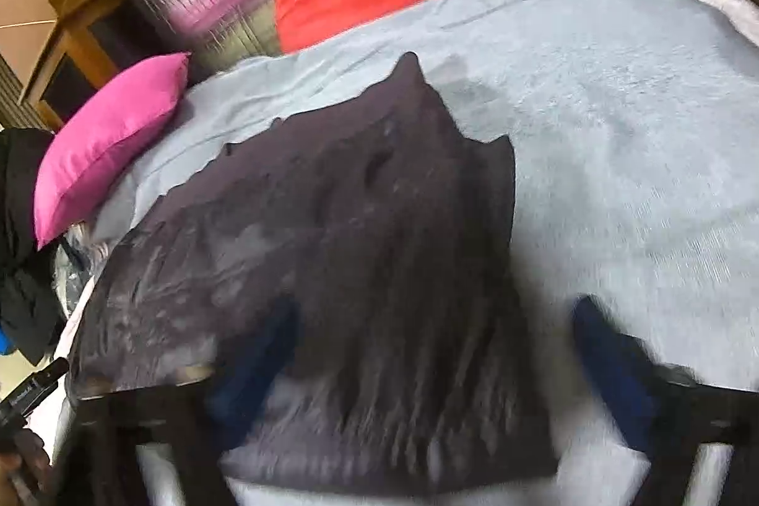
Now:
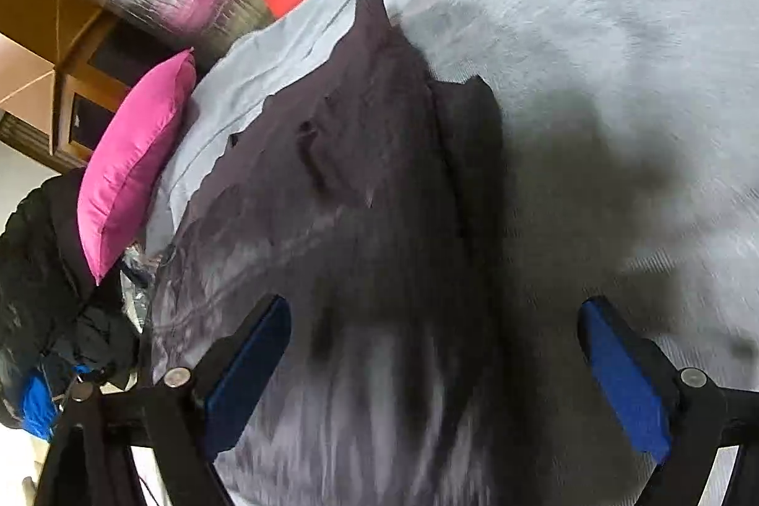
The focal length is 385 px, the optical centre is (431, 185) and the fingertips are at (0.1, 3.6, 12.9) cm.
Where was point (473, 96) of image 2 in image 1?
[501, 153]
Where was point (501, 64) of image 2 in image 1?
[515, 136]
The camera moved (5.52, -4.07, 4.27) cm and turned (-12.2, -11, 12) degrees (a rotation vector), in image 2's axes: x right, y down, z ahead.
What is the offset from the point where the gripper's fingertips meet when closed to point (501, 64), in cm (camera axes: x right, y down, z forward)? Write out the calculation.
In image 1: (515, 136)
Lens distortion: small
With the camera's turn undone = (515, 136) rotated by (12.2, 11, -12) degrees = (581, 16)
Parallax in x = 581 - 501 = 80 px
Pixels from centre = 581 - 431 = 150 px
Depth = (focal length * move right - pixels from centre * move ahead) / parallax = (385 * 5.52 - 150 * 4.27) / 80 = (2125.2 - 640.5) / 80 = 1484.7 / 80 = 18.6 cm
Right of the camera ≈ 3.5 cm
Down from the camera ≈ -6.2 cm
From the fingertips = (right, down, depth) - fingertips = (3.5, -6.2, 18.6) - (0.1, 3.6, 12.9) = (3.4, -9.8, 5.7) cm
If I closed now, would that point be between the fingertips? no
